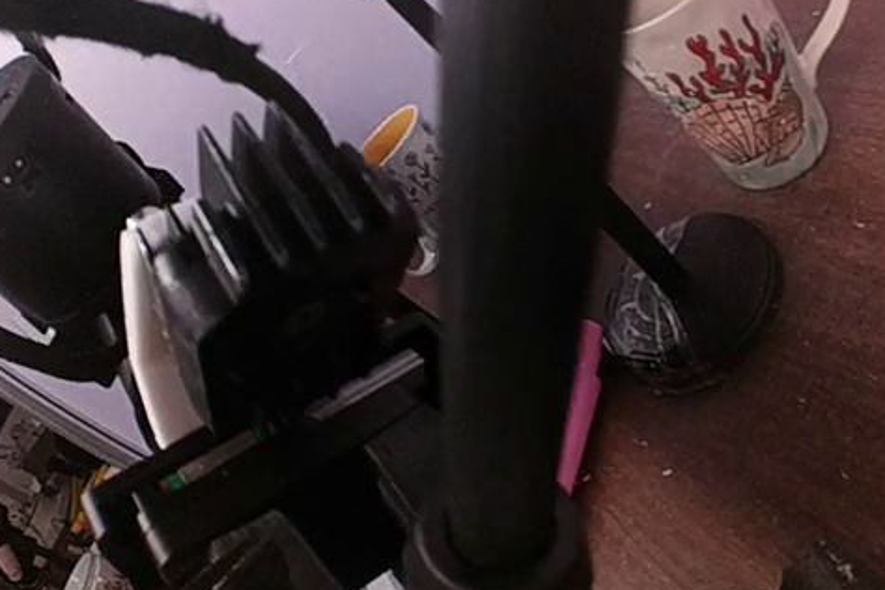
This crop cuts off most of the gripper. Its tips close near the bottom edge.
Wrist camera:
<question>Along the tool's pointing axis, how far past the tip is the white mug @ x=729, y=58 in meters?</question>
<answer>0.241</answer>
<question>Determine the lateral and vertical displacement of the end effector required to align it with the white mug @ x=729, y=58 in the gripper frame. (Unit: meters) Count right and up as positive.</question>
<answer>+0.099, +0.051</answer>
